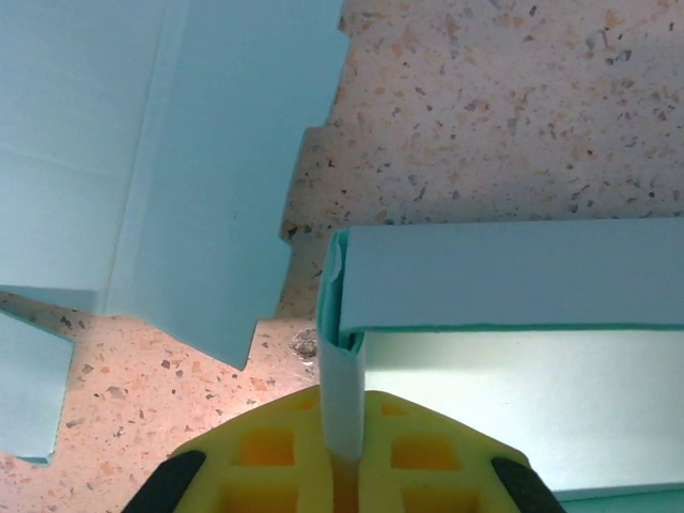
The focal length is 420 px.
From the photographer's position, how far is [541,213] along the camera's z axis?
0.370ft

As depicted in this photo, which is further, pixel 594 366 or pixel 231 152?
pixel 594 366

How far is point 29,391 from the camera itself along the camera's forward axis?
102 millimetres

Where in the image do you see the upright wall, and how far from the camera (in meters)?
[513,273], 0.078 meters

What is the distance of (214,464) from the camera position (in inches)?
2.37

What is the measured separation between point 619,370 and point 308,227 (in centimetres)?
9.9

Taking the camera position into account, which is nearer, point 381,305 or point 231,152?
point 381,305

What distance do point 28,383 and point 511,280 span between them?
114mm

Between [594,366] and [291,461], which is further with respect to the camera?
[594,366]

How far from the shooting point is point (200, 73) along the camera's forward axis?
0.099 meters

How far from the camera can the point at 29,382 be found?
0.101m

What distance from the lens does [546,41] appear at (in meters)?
0.103

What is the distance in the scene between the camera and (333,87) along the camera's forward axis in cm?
8.4

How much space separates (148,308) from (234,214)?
0.039 meters

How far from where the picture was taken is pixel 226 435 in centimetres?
6.8

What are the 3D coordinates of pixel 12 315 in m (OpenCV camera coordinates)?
(-0.083, 0.015, 0.103)

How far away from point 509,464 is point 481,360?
2.30 inches

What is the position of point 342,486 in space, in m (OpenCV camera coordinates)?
(0.000, 0.038, 0.068)
